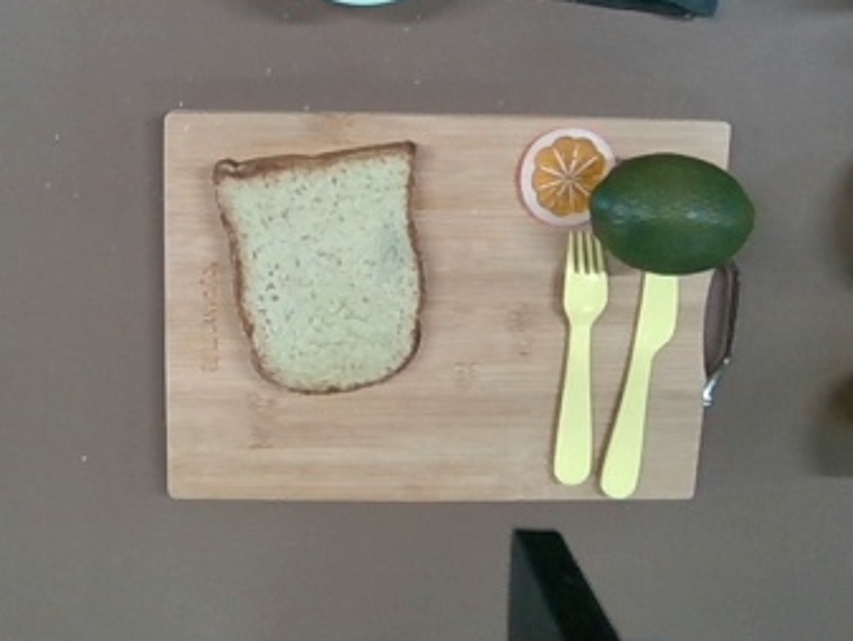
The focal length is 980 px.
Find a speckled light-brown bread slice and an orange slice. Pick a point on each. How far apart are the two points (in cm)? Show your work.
Speckled light-brown bread slice: at (320, 226), depth ≈ 55.7 cm
Orange slice: at (568, 163), depth ≈ 56.7 cm
Gap in the image plane ≈ 14.8 cm
Depth gap = 56.7 - 55.7 = 1.0 cm
Total distance = √(gap in the image plane² + depth gap²) = √(14.8² + 1.0²) = 14.8 cm
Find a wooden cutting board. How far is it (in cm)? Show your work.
Position in the image: (454, 429)
Opposite edges: (441, 501), (447, 119)
Span in the image = √((447 - 441)² + (501 - 119)²) = 382 px
Actual span ≈ 23.7 cm
Depth = focal length · actual span / span in the image = 980 · 23.7 / 382 = 60.8 cm
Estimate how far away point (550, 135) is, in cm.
56.5
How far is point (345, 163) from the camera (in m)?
0.56
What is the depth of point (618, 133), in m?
0.57
